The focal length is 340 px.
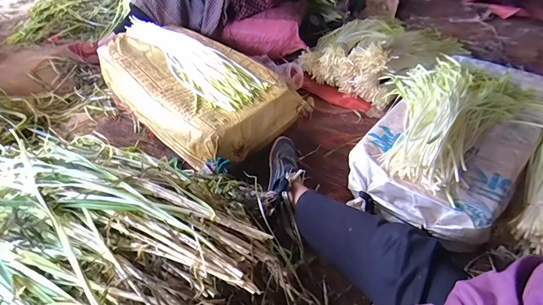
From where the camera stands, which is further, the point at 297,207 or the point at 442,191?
the point at 297,207

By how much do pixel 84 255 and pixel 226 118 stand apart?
50.4 centimetres

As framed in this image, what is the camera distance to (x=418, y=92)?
1022 millimetres

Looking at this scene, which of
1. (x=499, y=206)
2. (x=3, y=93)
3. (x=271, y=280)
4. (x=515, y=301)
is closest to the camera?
(x=515, y=301)

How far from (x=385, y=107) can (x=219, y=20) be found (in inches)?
29.31

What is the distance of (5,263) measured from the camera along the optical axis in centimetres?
53.8

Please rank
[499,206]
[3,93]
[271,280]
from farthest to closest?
[3,93] → [499,206] → [271,280]

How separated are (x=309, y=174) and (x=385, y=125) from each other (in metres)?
0.248

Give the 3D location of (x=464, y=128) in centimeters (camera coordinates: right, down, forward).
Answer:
(47.3, -5.9, 83.7)

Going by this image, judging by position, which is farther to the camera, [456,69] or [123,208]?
[456,69]

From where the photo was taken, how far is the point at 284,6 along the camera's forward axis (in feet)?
4.776

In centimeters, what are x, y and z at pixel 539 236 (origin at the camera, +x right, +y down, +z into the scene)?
(54.7, 17.2, 70.0)

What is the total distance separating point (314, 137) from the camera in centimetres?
114.9

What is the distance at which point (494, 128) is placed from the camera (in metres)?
0.897

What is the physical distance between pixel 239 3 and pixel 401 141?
90.6 cm

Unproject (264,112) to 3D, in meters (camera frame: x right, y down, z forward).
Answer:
(-0.019, -0.114, 0.978)

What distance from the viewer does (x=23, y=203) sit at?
21.21 inches

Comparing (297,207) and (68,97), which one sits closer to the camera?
(297,207)

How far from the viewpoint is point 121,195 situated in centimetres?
53.0

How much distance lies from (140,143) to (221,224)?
634mm

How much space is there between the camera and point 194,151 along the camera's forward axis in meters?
0.939

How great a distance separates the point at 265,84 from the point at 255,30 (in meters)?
0.525

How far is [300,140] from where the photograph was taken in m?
1.146
